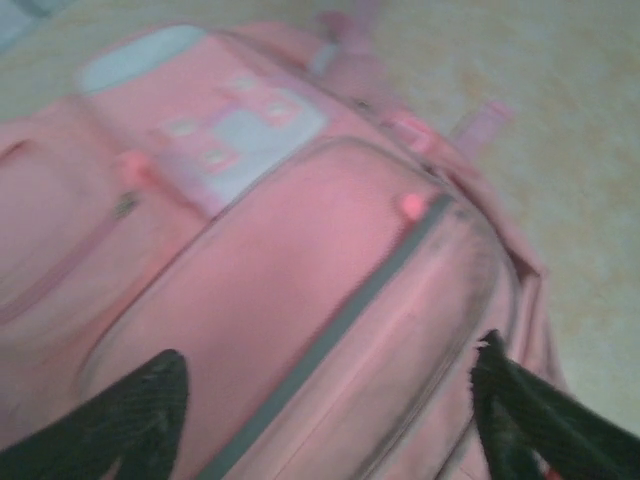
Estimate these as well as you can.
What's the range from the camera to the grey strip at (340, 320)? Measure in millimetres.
200

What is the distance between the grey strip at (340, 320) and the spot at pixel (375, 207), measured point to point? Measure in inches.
2.6

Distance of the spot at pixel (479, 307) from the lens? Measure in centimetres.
20.4

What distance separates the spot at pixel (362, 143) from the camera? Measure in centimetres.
24.7

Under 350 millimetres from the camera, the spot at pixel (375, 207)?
Yes

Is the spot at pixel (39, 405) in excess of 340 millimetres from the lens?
No

